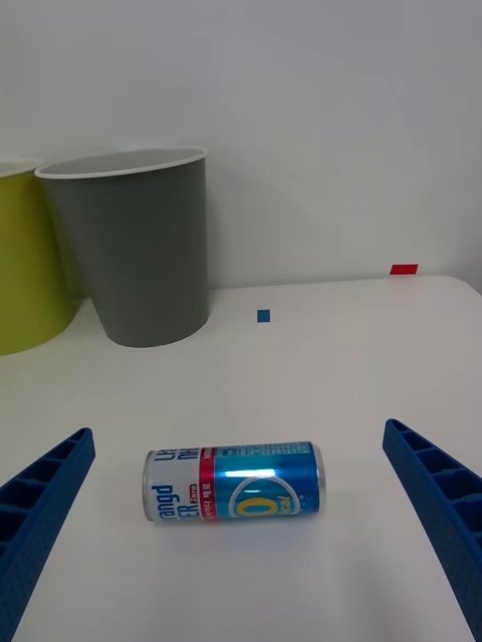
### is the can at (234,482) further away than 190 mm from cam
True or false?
true

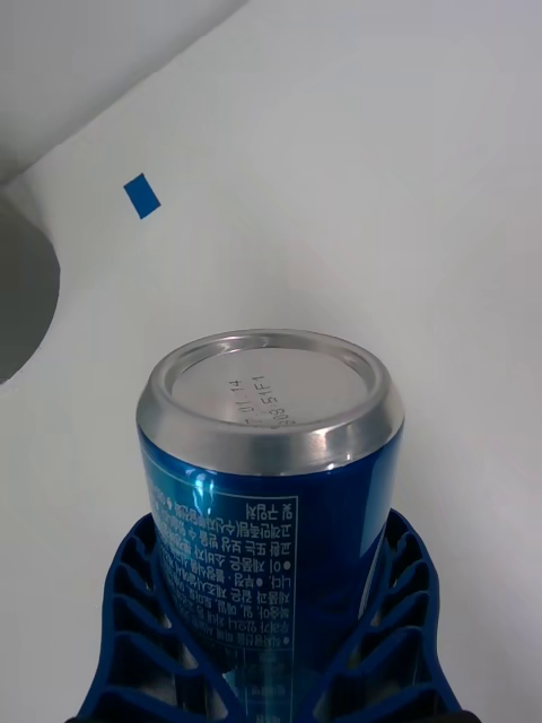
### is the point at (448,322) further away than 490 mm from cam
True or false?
false

